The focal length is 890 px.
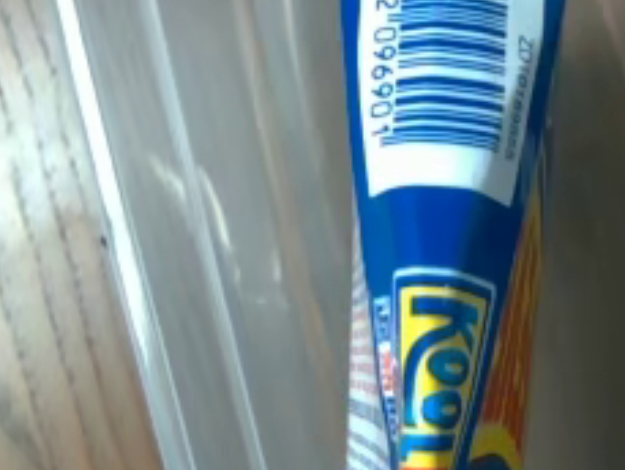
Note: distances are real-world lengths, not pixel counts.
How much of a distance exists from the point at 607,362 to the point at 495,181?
0.559 feet

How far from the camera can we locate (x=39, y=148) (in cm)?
25.2

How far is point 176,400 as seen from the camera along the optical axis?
0.26 meters

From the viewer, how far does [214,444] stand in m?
0.25

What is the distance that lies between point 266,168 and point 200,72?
1.19 inches

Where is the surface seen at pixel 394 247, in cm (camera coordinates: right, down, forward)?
(0.8, 0.1, 8.1)

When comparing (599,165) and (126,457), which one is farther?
(126,457)

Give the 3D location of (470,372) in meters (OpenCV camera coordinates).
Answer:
(0.014, 0.012, 0.079)

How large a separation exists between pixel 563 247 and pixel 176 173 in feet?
0.35

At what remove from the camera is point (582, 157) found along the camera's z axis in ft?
0.74

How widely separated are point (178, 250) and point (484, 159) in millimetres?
178

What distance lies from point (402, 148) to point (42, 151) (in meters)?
0.19

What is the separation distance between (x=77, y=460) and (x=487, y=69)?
0.22 meters

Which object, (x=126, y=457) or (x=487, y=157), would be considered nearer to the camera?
(x=487, y=157)

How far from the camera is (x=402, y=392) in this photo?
0.260 ft

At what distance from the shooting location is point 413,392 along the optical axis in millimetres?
79

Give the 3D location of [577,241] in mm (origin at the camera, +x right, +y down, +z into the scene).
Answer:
(71, 2, 229)

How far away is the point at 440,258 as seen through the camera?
0.08m

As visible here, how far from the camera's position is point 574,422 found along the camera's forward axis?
0.23 meters

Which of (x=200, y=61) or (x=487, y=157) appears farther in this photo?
(x=200, y=61)

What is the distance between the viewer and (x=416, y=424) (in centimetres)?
7.9

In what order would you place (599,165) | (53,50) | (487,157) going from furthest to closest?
(53,50), (599,165), (487,157)

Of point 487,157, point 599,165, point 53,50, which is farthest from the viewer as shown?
point 53,50
